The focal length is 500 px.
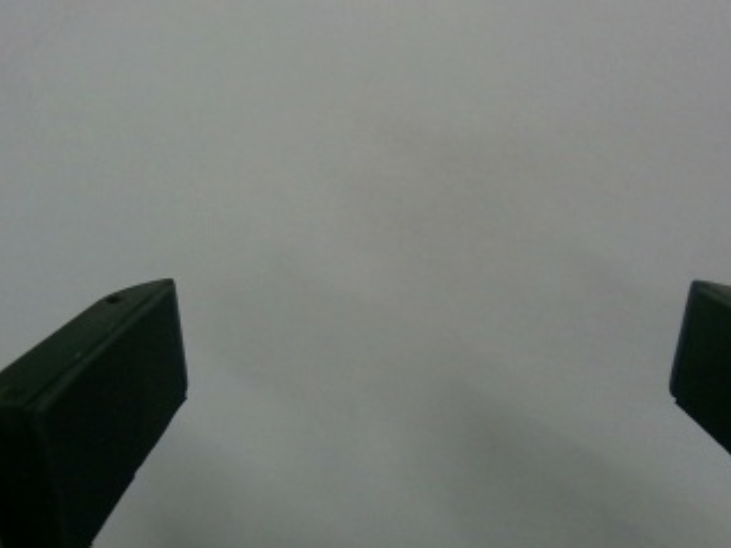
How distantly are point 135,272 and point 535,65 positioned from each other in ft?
0.589

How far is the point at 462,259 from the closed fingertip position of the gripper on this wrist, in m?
0.063

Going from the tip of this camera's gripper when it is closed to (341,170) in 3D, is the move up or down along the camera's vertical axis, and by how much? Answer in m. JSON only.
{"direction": "up", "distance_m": 0.047}

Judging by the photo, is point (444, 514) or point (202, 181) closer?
point (444, 514)

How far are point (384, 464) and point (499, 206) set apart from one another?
0.096 m

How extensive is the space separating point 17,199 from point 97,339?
0.579 ft

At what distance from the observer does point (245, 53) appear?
0.230 m

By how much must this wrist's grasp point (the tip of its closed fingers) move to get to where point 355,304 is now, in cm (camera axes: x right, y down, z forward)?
(-1.5, 0.4, 5.5)

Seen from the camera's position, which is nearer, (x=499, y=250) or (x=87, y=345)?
(x=87, y=345)

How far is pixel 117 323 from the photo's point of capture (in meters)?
0.074

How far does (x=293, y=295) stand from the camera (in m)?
0.171

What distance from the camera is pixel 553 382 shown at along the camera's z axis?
0.486ft

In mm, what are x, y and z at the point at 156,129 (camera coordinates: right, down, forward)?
(-89, -62, 214)

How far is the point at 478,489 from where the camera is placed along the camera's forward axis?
13.8 centimetres

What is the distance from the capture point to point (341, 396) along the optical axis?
154mm

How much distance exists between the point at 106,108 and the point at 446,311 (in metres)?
0.177

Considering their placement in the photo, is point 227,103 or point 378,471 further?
point 227,103

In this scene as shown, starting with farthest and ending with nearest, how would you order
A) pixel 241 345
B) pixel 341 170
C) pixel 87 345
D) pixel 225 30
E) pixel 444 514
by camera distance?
pixel 225 30, pixel 341 170, pixel 241 345, pixel 444 514, pixel 87 345

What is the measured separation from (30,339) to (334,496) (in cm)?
12.0

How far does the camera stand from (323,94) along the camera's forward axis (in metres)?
0.212

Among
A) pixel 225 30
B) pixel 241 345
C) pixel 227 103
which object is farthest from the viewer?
pixel 225 30

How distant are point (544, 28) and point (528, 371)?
155 mm

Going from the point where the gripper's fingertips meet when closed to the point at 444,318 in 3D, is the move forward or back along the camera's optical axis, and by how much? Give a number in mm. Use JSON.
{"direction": "forward", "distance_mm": 49}

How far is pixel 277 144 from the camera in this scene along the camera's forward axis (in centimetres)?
20.2

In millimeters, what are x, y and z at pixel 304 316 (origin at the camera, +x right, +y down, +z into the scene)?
(-20, 14, 167)

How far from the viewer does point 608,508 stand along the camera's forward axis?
0.132 m

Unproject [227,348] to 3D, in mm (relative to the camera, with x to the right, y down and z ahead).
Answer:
(-46, 25, 165)
